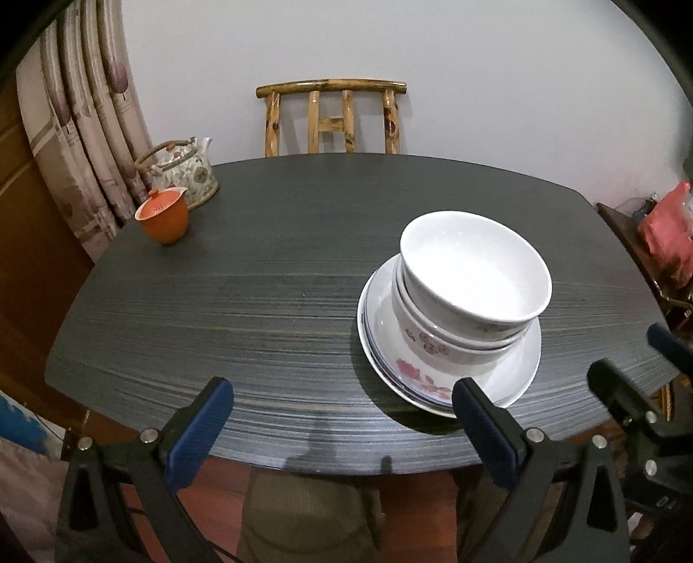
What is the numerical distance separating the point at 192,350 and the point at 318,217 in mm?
256

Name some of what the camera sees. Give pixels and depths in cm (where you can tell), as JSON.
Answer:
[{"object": "orange lidded cup", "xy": [163, 217], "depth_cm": 31.9}, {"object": "wooden chair", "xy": [331, 125], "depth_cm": 61.8}, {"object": "dark table", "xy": [260, 269], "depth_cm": 32.2}, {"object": "floral teapot", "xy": [182, 173], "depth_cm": 38.0}, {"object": "red bag", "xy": [667, 230]}]

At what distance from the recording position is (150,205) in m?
0.316

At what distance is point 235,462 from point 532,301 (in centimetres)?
26.5

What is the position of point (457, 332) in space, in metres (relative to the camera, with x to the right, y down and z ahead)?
(0.071, 0.021, 0.152)

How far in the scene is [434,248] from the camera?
7.26 inches

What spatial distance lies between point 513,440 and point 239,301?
289 millimetres

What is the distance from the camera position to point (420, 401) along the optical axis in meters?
0.183

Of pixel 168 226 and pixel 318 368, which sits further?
pixel 168 226

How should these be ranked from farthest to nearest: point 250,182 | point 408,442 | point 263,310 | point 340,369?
point 250,182 > point 263,310 > point 340,369 > point 408,442

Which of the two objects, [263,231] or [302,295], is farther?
[263,231]

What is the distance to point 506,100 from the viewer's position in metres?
0.514

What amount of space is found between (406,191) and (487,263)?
293mm

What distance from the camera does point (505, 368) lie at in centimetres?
20.1

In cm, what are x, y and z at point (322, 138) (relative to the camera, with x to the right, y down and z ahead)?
(-5.8, -47.9, 69.8)

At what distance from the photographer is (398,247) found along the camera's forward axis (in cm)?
33.9

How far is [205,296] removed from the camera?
0.297m

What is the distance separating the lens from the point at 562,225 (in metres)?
0.390
